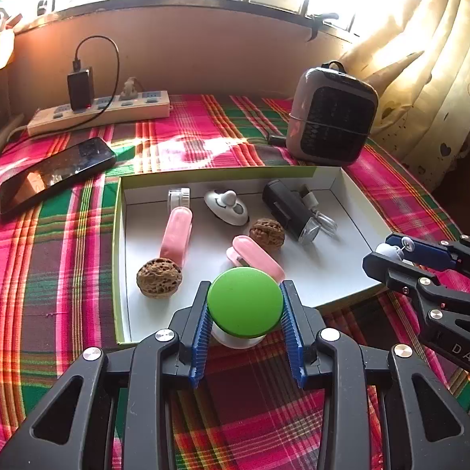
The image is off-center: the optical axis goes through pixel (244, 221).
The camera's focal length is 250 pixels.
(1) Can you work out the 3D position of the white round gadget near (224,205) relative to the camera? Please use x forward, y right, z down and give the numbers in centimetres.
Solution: (21.0, -1.8, -1.7)
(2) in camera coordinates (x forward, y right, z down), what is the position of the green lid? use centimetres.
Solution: (10.1, 0.0, 3.1)
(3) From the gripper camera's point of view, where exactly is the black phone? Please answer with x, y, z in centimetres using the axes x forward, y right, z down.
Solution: (24.2, -18.5, -7.9)
